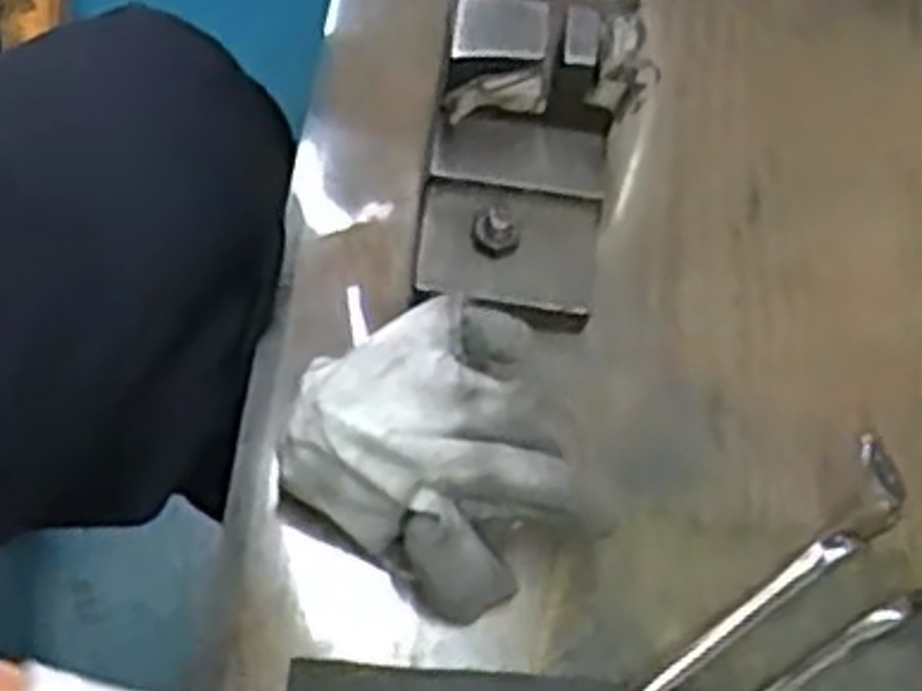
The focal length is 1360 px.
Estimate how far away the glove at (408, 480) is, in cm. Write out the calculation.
Opposite edges: (293, 401), (516, 589)
True size ~ 9.2 cm
Size in the image = sqrt((516 - 293)**2 + (589 - 401)**2) = 292 px
Depth = focal length * true size / size in the image = 1360 * 9.2 / 292 = 42.8 cm
